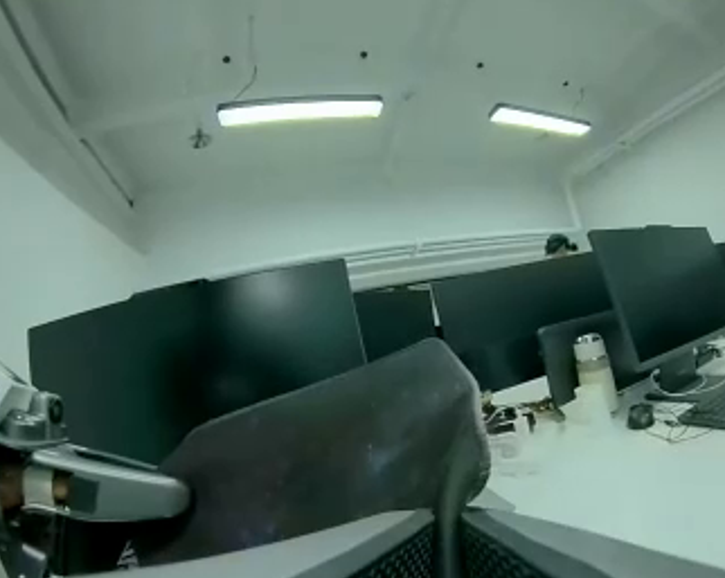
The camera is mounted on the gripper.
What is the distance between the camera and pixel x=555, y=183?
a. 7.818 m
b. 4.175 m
b
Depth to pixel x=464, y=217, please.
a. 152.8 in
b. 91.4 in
a
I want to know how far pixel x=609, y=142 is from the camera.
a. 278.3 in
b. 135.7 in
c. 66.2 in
b
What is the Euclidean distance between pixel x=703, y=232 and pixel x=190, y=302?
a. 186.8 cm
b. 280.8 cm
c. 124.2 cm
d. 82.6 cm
c
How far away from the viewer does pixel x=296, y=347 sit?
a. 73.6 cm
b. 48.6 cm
b
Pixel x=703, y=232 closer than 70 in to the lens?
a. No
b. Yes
b
